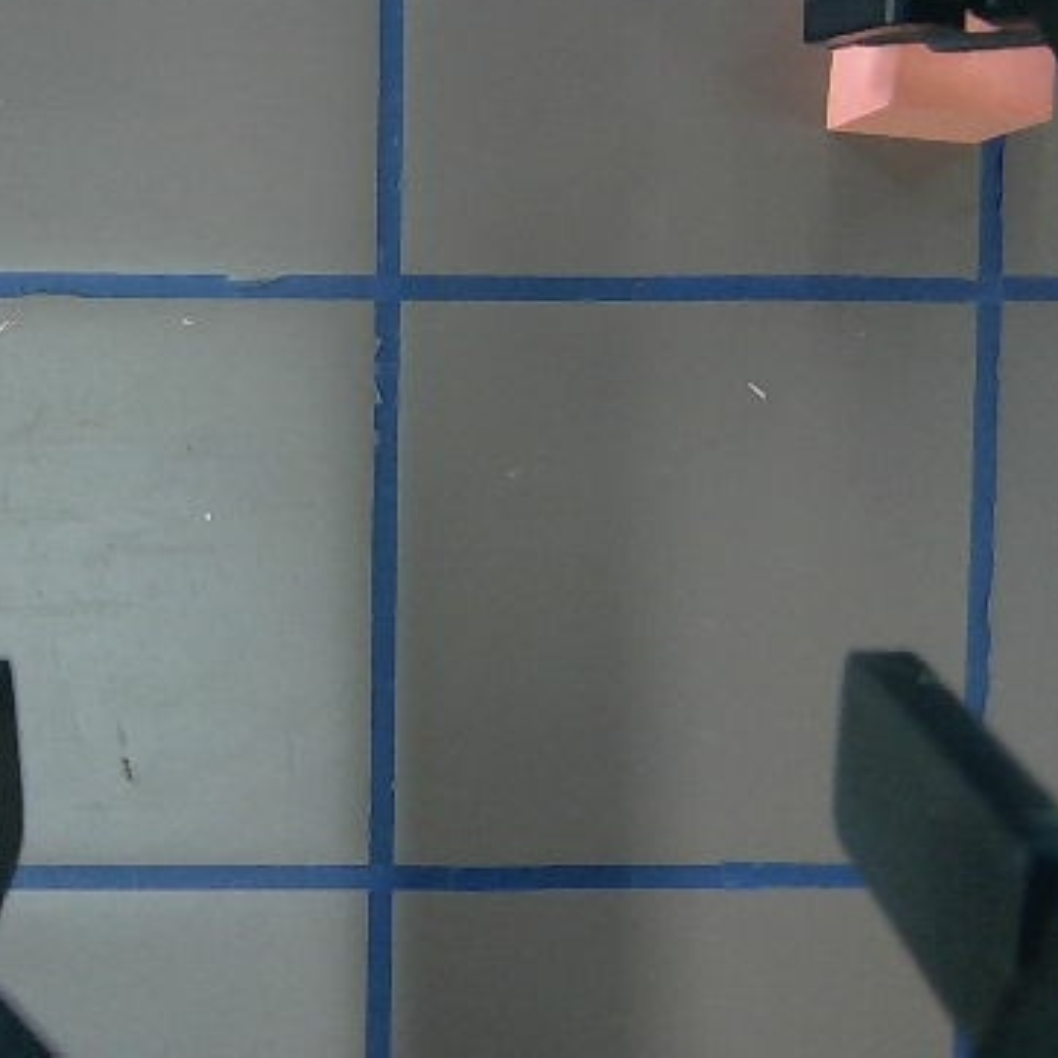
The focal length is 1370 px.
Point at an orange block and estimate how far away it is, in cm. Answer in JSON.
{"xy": [892, 92], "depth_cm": 47.5}
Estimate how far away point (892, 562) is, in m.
0.540
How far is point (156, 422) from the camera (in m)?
0.535
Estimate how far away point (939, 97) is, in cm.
47.4
